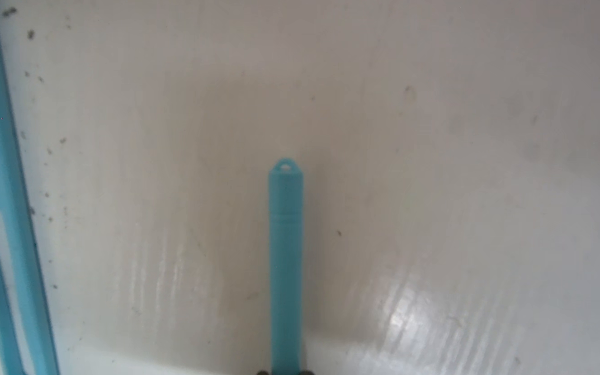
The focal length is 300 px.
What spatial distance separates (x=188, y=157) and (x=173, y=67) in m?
0.02

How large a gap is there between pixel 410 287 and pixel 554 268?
39 mm

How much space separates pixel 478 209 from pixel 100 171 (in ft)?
0.34

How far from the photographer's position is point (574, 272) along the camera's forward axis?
3.38 inches

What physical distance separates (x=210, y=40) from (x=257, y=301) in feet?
0.23

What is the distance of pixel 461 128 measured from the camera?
0.08 meters

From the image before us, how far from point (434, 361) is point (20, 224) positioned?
0.431 feet

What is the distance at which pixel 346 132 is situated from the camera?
8.0cm

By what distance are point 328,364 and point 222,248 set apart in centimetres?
5.0

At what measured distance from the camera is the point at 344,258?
8.8 centimetres

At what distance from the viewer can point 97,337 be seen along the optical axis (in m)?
0.09

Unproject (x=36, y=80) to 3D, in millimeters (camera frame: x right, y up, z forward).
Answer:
(-69, 26, 78)

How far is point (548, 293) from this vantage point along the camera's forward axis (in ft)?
0.29

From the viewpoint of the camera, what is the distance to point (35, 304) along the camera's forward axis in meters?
0.09

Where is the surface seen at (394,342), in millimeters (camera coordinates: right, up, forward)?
(29, -46, 93)

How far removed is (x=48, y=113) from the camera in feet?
0.26

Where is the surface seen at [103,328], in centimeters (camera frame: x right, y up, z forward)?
(-6.4, -4.3, 9.2)

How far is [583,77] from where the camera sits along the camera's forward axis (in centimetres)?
7.7
